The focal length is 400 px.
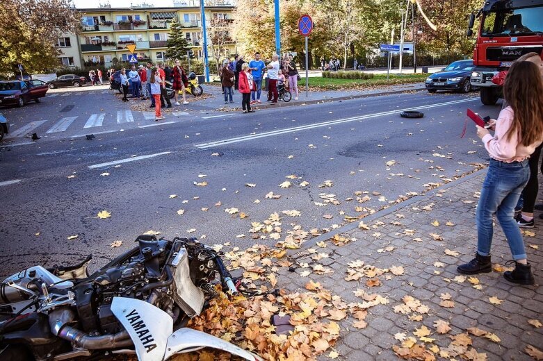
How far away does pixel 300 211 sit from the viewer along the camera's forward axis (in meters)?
5.77

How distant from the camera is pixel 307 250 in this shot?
4.56 m

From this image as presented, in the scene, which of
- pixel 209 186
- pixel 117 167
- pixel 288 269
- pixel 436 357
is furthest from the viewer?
pixel 117 167

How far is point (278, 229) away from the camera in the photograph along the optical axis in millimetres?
5203

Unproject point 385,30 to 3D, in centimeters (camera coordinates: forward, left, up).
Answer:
(5822, -1666, 2199)

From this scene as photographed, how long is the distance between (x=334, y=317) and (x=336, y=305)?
18 cm

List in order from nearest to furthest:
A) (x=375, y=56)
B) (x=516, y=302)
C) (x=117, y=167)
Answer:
(x=516, y=302) < (x=117, y=167) < (x=375, y=56)

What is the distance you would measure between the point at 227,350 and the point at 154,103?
63.1 feet

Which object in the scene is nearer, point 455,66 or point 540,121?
point 540,121

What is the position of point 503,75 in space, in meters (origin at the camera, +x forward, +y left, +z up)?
(12.62, -7.33, 3.34)

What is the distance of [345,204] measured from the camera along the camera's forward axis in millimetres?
5984

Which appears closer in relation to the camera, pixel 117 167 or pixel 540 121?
pixel 540 121

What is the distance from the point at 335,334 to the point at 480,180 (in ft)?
15.5

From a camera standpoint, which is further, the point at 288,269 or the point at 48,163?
the point at 48,163

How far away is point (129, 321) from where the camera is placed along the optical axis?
8.24ft

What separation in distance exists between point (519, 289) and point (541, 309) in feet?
1.01

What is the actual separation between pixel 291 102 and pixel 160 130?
7.73 meters

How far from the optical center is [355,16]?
155ft

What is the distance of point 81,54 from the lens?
221 ft

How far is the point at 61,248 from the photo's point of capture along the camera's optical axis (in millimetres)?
4879

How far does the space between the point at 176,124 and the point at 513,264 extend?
1174 cm

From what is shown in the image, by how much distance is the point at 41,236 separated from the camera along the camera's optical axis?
5.23 metres

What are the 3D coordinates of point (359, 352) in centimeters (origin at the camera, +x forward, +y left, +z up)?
(300, -66, -129)
